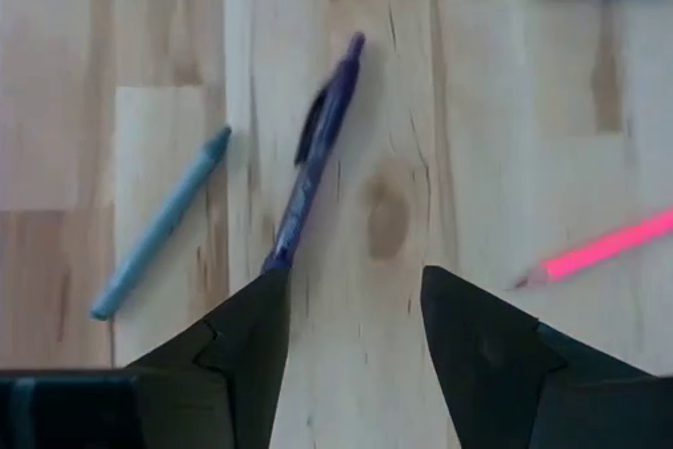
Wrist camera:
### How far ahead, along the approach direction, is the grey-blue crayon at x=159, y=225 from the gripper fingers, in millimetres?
About 61 millimetres, forward only.

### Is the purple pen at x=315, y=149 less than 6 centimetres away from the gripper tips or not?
no

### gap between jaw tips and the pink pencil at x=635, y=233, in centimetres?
roughly 15.0 centimetres

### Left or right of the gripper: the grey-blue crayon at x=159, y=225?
Should be left.

